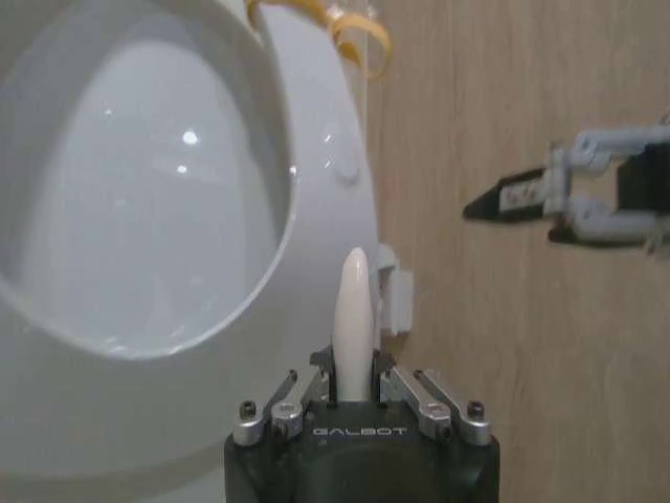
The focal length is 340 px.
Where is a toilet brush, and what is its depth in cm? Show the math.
Pixel: (352, 320)
Endpoints: (334, 324), (374, 325)
Span in the image = √((374 - 334)² + (325 - 324)²) = 40 px
Real span ≈ 2.1 cm
Depth = focal length · real span / span in the image = 340 · 2.1 / 40 = 17.9 cm
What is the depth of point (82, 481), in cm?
20.9
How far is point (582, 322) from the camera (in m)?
0.424
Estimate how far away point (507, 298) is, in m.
0.506
